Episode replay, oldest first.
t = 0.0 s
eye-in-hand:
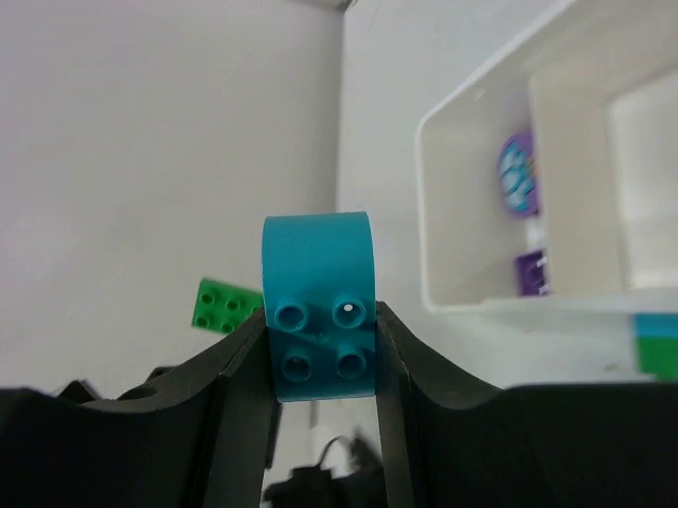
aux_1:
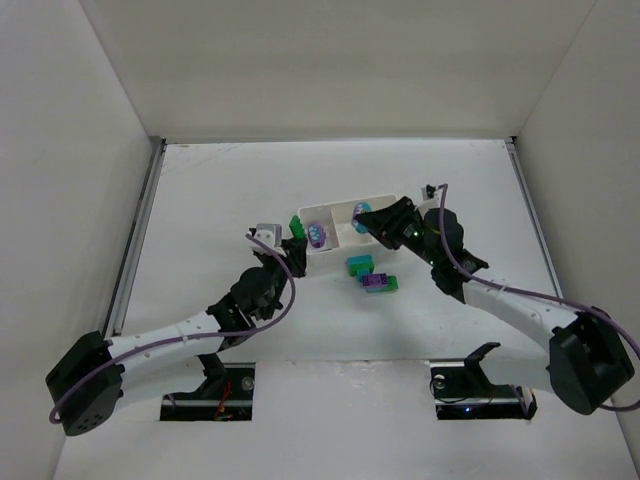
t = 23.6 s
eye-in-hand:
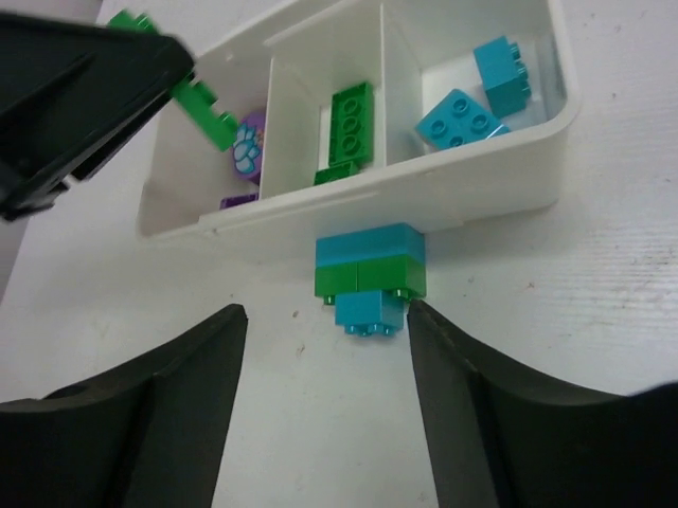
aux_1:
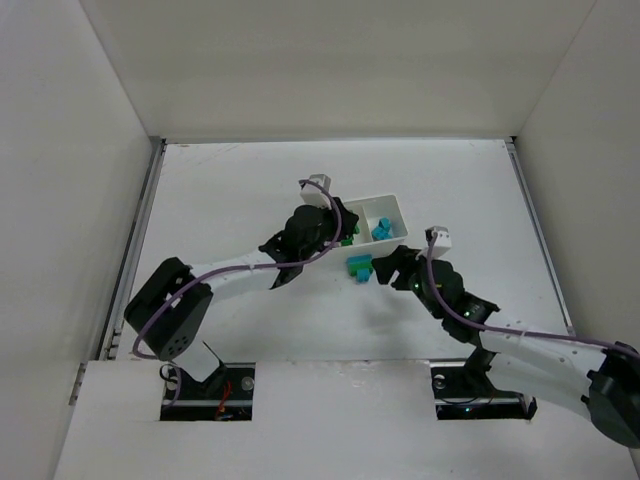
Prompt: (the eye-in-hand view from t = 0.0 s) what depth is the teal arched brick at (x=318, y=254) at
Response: It's roughly 4.8 inches from the lens.

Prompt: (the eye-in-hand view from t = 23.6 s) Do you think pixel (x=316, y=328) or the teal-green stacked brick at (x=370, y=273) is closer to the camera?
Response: The teal-green stacked brick at (x=370, y=273), by the look of it.

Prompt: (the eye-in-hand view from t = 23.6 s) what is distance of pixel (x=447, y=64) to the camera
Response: Close to 11.4 inches.

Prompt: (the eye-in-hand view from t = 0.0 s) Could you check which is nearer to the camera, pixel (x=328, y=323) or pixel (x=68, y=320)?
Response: Pixel (x=328, y=323), by the look of it.

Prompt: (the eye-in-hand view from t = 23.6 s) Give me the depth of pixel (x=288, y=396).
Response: 11.5 inches, roughly.

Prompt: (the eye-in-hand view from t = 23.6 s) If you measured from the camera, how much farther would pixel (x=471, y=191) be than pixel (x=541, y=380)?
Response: I'd say 5.0 inches.

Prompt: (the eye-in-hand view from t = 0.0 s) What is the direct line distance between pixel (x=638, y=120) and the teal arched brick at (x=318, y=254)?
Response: Roughly 9.2 inches in a straight line.

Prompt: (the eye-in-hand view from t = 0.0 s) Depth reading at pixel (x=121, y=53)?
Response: Pixel (x=121, y=53) sits about 26.8 inches away.

